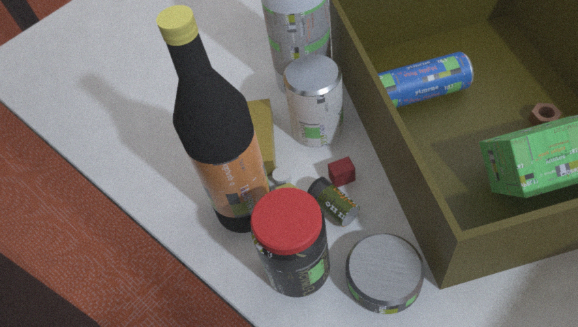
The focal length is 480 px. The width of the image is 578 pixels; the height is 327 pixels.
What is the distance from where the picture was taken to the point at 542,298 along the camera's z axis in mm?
517

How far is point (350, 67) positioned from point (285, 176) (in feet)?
0.590

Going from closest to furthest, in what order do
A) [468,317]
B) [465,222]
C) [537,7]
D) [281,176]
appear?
[468,317], [465,222], [281,176], [537,7]

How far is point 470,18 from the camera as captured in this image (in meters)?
0.765

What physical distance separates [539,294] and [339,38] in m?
0.409

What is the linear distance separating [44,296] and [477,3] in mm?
1105

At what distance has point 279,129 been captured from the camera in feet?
2.294

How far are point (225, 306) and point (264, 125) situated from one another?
1.021 metres

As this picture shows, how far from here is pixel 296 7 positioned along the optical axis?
1.957 feet

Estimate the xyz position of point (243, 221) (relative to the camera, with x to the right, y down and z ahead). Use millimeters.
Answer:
(-55, 71, 583)

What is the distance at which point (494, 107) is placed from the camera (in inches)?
26.46

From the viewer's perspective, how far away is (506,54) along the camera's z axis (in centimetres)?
73.0

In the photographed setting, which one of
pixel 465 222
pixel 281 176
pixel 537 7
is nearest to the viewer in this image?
pixel 465 222

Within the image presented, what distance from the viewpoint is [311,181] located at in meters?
0.639

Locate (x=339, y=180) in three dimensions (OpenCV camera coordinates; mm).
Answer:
(64, 22, 617)

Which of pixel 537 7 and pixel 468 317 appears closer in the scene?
pixel 468 317

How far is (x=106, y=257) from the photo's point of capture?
168.6 cm

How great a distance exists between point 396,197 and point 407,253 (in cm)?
10.1

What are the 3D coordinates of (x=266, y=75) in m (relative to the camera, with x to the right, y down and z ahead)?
(-0.035, -0.140, 0.767)

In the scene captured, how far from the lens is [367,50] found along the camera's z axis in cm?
76.5

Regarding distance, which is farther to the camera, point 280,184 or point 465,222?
point 280,184

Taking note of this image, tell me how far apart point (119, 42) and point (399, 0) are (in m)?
0.491
